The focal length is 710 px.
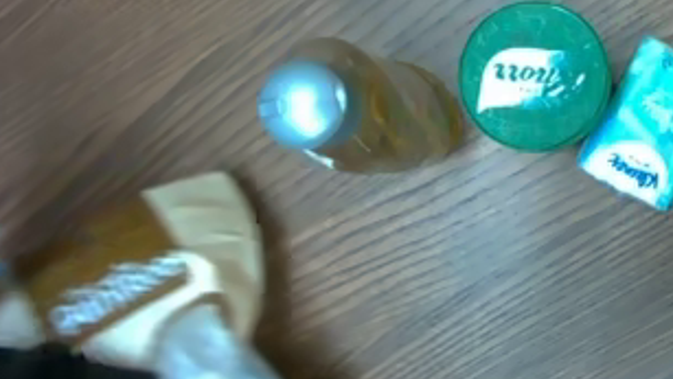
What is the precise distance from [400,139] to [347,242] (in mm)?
132

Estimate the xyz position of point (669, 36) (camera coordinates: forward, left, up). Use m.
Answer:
(0.344, -0.174, 0.080)

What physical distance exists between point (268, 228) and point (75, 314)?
0.11 meters

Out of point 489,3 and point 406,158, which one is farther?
point 489,3

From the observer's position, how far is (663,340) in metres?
0.36

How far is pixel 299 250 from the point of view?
0.43 metres

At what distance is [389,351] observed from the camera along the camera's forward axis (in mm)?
412

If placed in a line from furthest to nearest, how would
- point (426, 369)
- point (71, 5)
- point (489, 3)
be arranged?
1. point (71, 5)
2. point (426, 369)
3. point (489, 3)

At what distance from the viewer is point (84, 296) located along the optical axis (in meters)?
0.40

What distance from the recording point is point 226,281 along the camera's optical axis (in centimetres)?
39.8

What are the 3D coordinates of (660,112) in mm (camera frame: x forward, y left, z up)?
(325, -158, 37)

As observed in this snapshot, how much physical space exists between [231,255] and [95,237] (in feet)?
0.24

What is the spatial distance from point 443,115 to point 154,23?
195 millimetres

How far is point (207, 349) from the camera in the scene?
0.39 m

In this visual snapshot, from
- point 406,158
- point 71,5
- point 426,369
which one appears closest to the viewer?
point 406,158

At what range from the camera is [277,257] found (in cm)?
43.2

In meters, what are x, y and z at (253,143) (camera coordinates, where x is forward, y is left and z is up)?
(0.431, 0.047, 0.028)

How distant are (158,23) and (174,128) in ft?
0.21

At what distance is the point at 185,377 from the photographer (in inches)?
15.39

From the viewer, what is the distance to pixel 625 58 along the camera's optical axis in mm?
353

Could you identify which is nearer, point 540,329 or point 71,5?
point 540,329

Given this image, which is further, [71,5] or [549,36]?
[71,5]
